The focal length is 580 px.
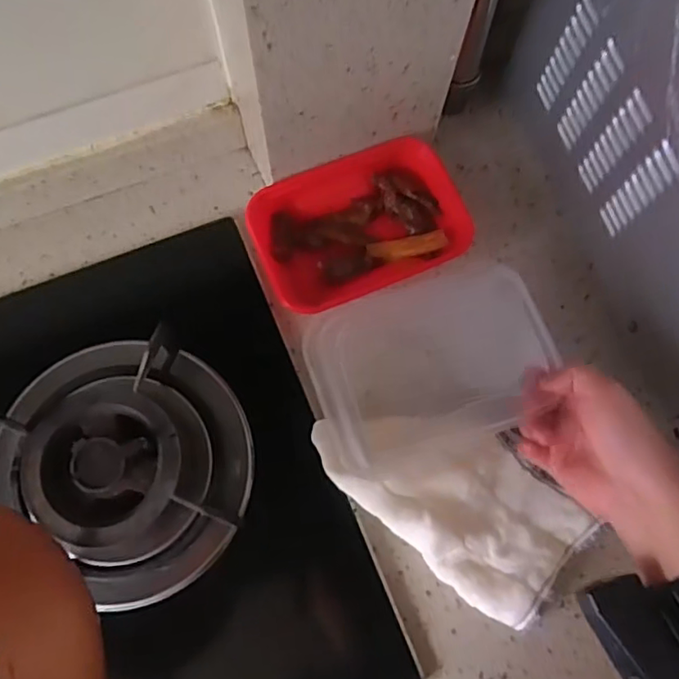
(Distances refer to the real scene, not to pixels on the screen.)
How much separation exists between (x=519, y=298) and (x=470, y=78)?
22.2cm

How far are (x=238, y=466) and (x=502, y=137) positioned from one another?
392 millimetres

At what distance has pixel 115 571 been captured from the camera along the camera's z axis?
0.43m

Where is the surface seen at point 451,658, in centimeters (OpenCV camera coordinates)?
(8.4, 24.0, 43.7)

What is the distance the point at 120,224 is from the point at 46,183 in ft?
0.22

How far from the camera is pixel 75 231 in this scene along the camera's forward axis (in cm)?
52.3

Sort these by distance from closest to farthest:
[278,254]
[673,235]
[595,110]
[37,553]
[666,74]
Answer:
1. [37,553]
2. [666,74]
3. [673,235]
4. [595,110]
5. [278,254]

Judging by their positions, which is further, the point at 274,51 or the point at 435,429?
the point at 435,429

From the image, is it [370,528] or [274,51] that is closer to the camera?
[274,51]

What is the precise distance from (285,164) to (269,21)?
146 millimetres

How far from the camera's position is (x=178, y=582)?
43.4 cm

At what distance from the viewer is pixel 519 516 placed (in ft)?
1.48

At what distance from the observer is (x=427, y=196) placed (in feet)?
1.69

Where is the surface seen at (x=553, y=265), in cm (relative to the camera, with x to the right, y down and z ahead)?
(19.1, -6.6, 52.1)

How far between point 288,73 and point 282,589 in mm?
762

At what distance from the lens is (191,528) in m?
0.44

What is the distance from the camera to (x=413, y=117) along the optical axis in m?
0.49

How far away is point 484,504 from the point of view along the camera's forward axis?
451 mm

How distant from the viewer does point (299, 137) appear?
0.45 metres

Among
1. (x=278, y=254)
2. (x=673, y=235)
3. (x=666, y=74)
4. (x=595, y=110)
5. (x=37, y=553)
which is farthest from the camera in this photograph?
(x=278, y=254)

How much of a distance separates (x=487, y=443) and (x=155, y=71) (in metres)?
0.39

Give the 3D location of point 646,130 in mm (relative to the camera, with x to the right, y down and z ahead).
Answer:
(200, -136, 378)

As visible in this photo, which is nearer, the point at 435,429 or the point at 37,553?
the point at 37,553
